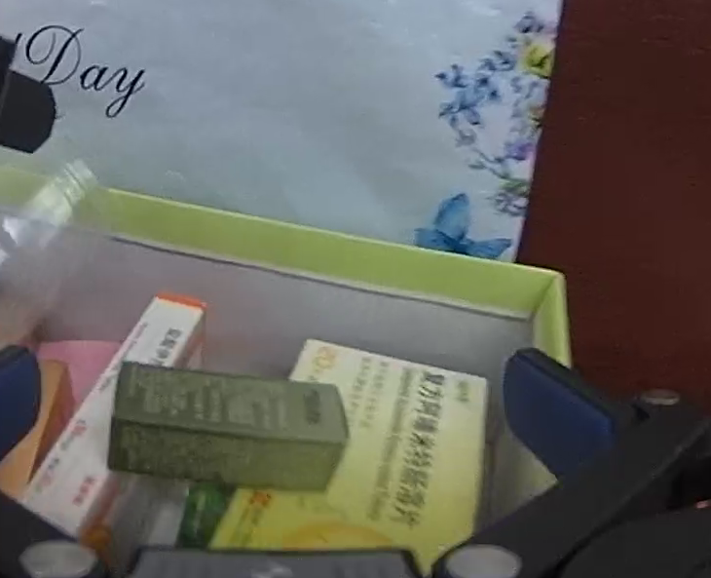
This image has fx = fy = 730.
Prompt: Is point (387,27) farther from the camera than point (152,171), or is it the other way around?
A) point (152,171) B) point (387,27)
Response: A)

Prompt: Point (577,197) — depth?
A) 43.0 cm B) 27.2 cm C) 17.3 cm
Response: B)

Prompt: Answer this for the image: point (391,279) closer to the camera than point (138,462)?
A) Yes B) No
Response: B)

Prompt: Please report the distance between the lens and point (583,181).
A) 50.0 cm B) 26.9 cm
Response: B)

